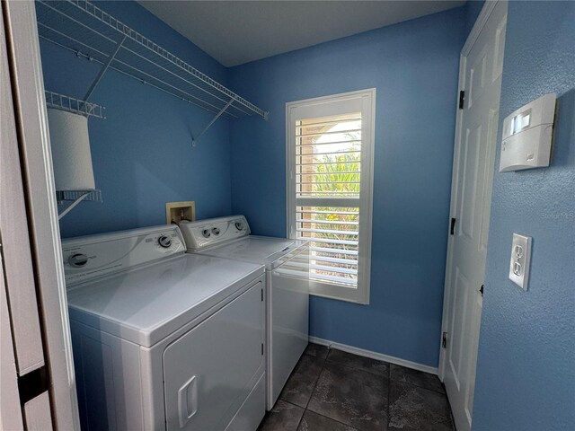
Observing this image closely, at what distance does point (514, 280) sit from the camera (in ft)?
2.15

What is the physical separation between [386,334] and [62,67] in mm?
2703

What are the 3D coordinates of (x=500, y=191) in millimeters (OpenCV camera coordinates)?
(699, -78, 774)

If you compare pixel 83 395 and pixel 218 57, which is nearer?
pixel 83 395

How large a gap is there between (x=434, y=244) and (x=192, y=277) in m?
1.65

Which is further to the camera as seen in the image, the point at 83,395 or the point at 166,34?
the point at 166,34

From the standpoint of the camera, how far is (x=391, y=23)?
5.60 ft

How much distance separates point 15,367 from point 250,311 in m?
0.86

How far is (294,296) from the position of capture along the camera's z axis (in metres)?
1.76

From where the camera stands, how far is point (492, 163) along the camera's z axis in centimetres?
111

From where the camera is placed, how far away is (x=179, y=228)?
5.38ft

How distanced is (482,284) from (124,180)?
2.07 m

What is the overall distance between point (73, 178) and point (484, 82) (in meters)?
1.97

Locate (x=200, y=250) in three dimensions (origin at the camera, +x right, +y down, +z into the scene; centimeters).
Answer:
(-61, 24, 167)

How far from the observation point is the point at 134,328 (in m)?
0.75

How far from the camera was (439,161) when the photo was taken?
1.67 metres

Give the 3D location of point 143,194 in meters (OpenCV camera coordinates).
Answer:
(-0.98, -0.14, 1.60)

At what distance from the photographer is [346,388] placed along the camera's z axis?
170 cm

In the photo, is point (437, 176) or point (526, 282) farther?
point (437, 176)

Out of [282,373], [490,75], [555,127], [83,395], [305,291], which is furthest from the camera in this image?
[305,291]

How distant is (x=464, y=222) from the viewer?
1434mm

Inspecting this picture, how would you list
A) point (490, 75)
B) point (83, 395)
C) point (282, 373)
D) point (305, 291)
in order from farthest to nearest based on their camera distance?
point (305, 291) > point (282, 373) > point (490, 75) > point (83, 395)

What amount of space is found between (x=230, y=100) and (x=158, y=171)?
33.1 inches
